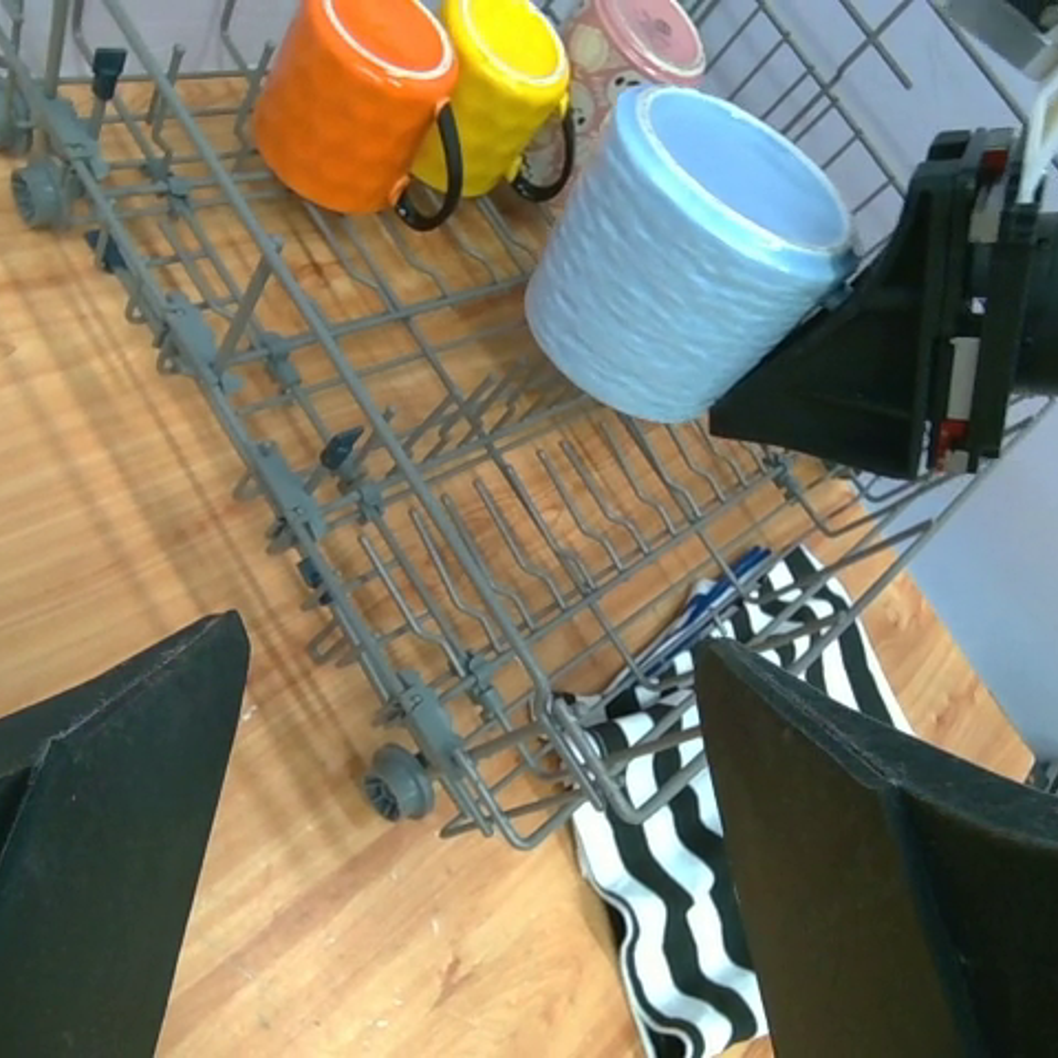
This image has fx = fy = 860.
> Going from the rack at (494, 534) to the light blue mug at (702, 236), what are the camera-frame left/right, up/down and forward/back distances?
a: right: 5.8 cm / down: 9.2 cm / back: 22.7 cm
b: right: 5.8 cm / up: 9.2 cm / back: 22.7 cm
c: left: 5.8 cm / up: 9.2 cm / back: 22.7 cm
d: left: 5.8 cm / down: 9.2 cm / back: 22.7 cm
b
> As seen in the frame, should the cup at (362, 78) be carried up or down to reach the rack at (494, 534)?
a: up
b: down
b
> which way does the cup at (362, 78) need to move to get to the light blue mug at (702, 236)? left or right?
a: right
b: left
a
> In terms of distance from the camera, is the cup at (362, 78) closer or farther than the light blue mug at (702, 236)?
a: farther
b: closer
a
> Is the light blue mug at (702, 236) narrower than a width of 15 cm?
a: Yes
b: No
a
